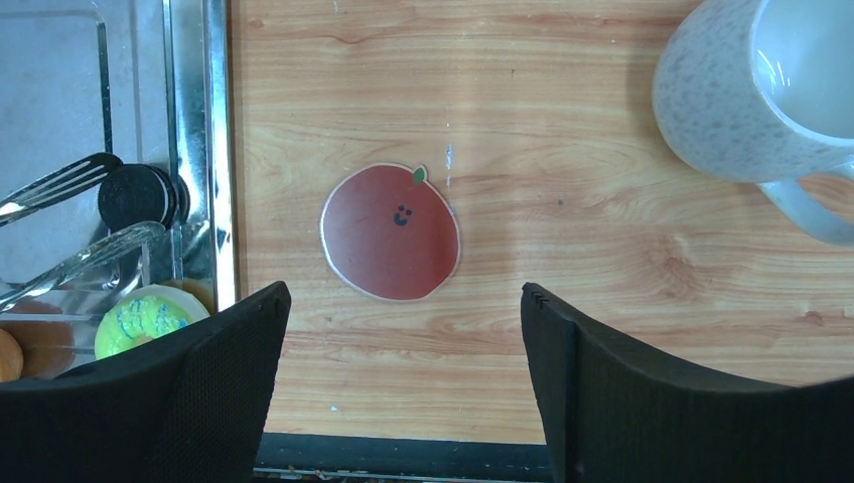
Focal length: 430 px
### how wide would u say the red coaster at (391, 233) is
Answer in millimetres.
Roughly 83 mm.

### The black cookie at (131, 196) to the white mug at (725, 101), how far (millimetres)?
Around 322 mm, point to point.

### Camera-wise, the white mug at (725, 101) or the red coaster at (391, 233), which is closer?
The white mug is closer.

